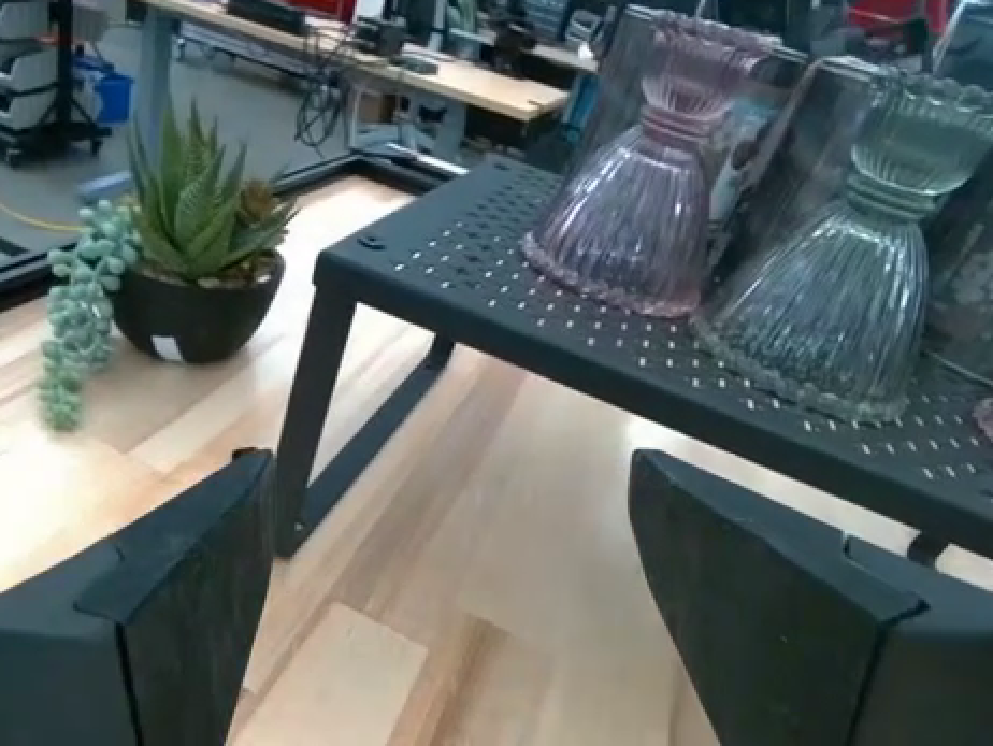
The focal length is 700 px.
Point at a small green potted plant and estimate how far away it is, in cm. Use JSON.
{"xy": [168, 271], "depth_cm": 35.6}
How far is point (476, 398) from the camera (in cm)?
42.8
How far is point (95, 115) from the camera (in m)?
3.15
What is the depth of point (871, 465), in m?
0.19
